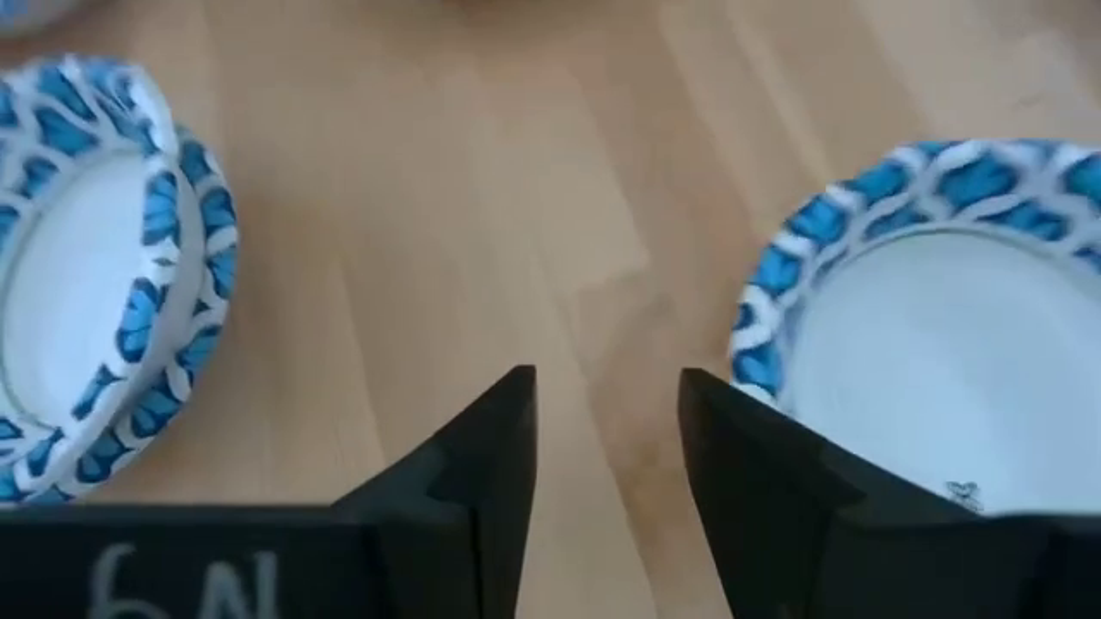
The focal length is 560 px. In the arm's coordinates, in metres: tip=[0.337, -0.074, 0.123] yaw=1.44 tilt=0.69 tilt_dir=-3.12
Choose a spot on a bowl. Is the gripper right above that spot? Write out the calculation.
Bowl: pixel (916, 341)
Where the gripper would land: (613, 453)
Gap right in the image ≈ 0.125 m
Gap up in the image ≈ 0.045 m
Image right, in the arm's axes = (cos(yaw), sin(yaw)) = (cos(1.44), sin(1.44)) = (0.130, 0.991)
Image up, in the arm's axes = (-sin(yaw), cos(yaw)) = (-0.991, 0.130)
Move = gap right × image right + gap up × image up = 0.125 × (0.130, 0.991) + 0.045 × (-0.991, 0.130) = (-0.028, 0.130) m
Target = tip + move = (0.337, -0.074) + (-0.028, 0.130) = (0.309, 0.056) m
Length of the move = √((-0.028)² + 0.130²) = 0.133 m
Lined up (within 0.02 m)? 0.133 ≥ 0.02, so no
